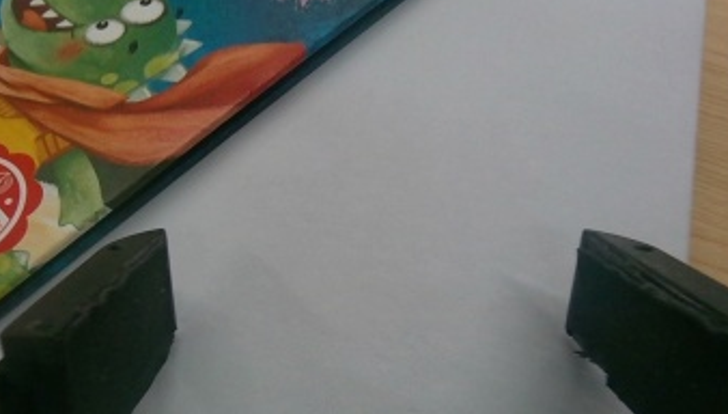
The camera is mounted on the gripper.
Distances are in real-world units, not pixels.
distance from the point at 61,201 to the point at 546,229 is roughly 0.126 meters
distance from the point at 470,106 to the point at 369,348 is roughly 0.079 meters
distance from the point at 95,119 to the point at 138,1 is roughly 0.049 meters
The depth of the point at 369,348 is 0.109 meters.
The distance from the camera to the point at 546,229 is 0.131 meters.
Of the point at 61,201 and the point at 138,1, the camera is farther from the point at 138,1.
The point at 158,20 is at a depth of 0.144 meters.
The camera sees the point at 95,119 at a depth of 0.123 meters.
